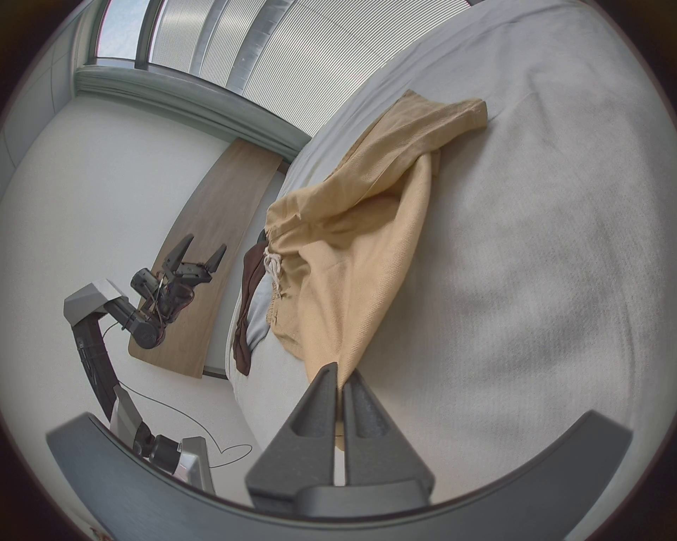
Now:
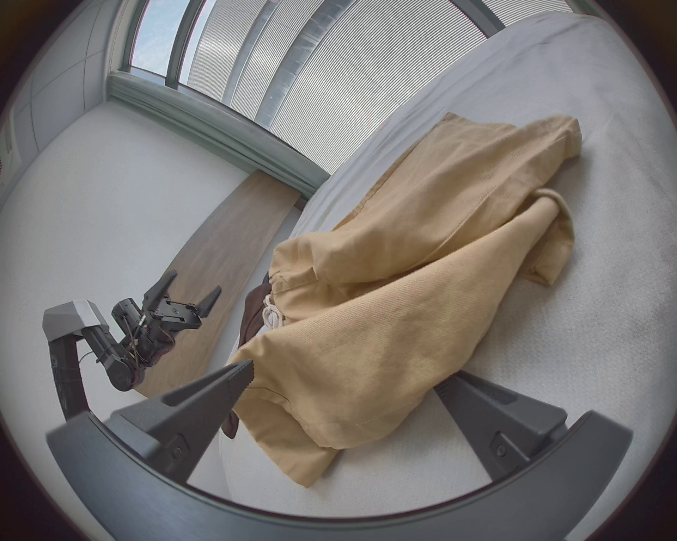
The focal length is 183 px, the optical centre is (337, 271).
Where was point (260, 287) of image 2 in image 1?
[256, 246]
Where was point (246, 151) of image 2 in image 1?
[225, 120]
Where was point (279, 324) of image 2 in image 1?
[278, 266]
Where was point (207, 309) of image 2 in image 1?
[215, 264]
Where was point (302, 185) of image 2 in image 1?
[283, 149]
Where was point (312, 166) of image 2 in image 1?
[291, 128]
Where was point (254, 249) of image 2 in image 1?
[243, 215]
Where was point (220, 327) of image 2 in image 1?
[221, 291]
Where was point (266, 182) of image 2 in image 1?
[247, 149]
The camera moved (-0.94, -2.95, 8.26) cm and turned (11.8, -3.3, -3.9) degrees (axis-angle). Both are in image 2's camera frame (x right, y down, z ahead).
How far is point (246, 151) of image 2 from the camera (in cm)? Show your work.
Match in image 1: (225, 120)
Lens distortion: too large to triangulate
Depth by eye ~ 105.6 cm
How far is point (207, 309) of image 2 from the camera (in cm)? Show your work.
Match in image 1: (215, 264)
Lens distortion: too large to triangulate
Depth by eye ~ 27.5 cm
